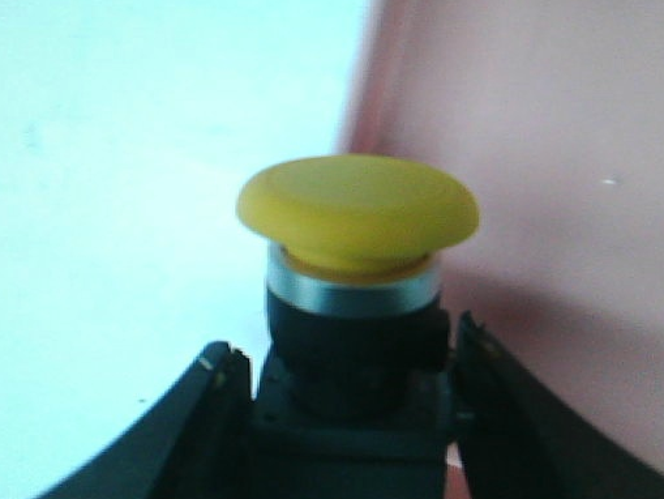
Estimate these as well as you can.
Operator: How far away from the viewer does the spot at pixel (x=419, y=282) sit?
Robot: 9.6 centimetres, roughly.
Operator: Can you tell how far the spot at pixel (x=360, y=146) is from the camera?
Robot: The spot at pixel (x=360, y=146) sits about 29.4 centimetres away.
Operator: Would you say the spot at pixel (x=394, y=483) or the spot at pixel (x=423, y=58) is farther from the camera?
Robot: The spot at pixel (x=423, y=58) is deeper.
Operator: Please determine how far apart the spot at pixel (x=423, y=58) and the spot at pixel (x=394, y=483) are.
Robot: Looks like 22.5 centimetres.
